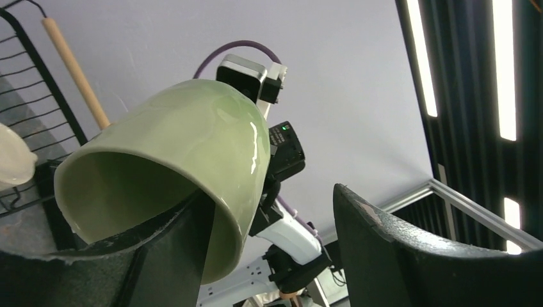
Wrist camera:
The lateral shift required before the jaws line up with the pale green cup at 187,144 is 0.033 m left.
